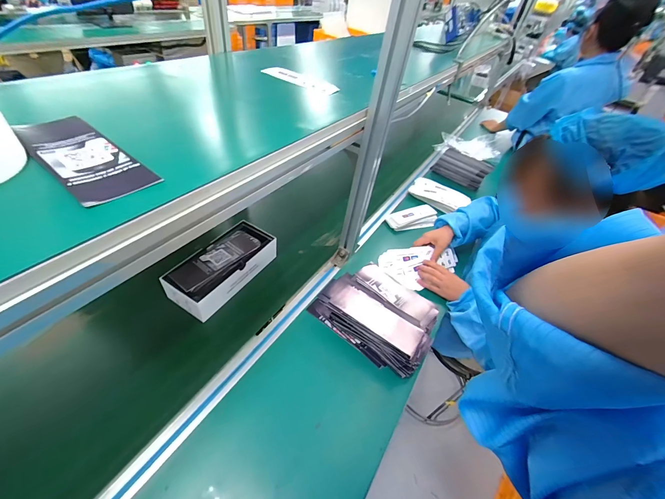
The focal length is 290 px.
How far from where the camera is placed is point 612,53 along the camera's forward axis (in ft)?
3.76

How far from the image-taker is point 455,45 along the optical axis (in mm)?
1190

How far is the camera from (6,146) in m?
0.30

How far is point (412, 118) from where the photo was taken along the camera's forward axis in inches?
84.02

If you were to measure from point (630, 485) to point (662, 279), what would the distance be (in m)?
0.15

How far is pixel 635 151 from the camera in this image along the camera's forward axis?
17.67 inches

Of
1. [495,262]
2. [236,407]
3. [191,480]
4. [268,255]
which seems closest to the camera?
[495,262]

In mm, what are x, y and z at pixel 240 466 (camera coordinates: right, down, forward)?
(-159, 376, 499)

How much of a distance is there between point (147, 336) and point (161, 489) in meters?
0.31

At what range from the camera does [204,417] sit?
1.717 ft

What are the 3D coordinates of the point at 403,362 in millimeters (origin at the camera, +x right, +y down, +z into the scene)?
(147, 233, 592)

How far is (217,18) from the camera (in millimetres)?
653

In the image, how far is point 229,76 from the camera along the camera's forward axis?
0.75 meters

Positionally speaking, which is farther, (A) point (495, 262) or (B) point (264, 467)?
(B) point (264, 467)

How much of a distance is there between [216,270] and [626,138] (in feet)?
2.63

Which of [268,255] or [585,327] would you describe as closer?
[585,327]

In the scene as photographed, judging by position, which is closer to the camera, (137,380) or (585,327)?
(585,327)

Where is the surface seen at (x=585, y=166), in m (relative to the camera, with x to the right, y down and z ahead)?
(0.377, -0.124, 0.428)

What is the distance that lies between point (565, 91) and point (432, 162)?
2.017ft

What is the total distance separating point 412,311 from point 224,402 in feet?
1.49

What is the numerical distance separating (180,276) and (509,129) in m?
1.74

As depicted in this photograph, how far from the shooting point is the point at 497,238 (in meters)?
0.20

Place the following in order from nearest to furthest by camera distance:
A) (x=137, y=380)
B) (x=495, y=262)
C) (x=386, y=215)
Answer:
(x=495, y=262) → (x=137, y=380) → (x=386, y=215)
